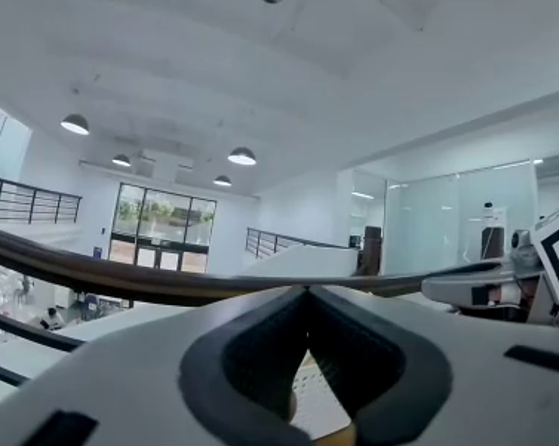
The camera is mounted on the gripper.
> Is the distance from the camera to the point at (383,104) greater than the distance to the point at (469,60)?
Yes
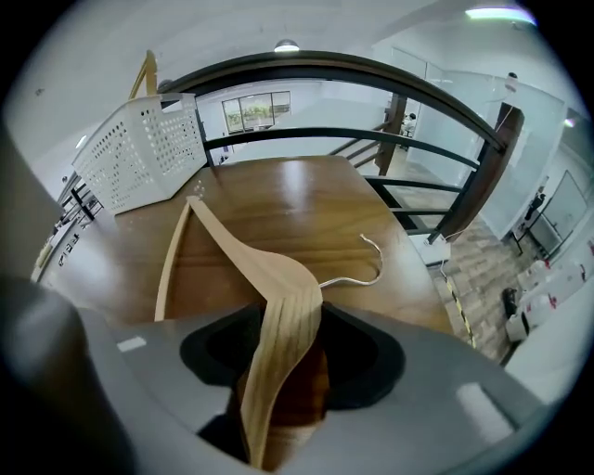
> Is the distance from the camera to the point at (181,161) greater than the distance to the point at (381,121)?
No
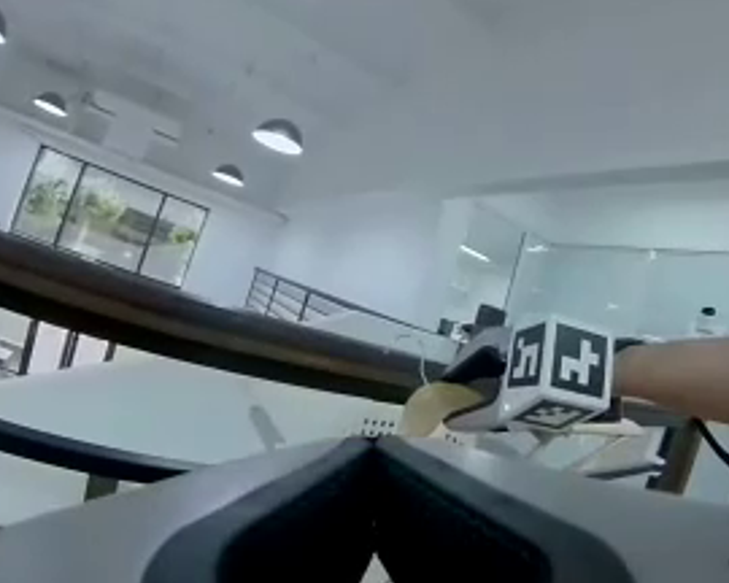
> Is the distance from the camera to the point at (552,120) greater than the distance to the point at (409,184)?
No
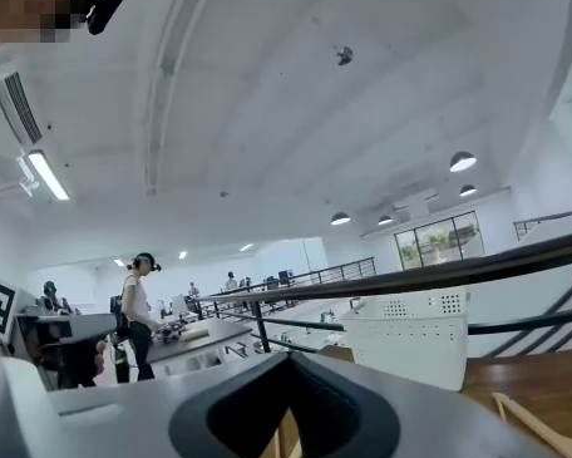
> Is the distance from the camera to the point at (300,295) greater than the distance to the point at (238,146)?
No
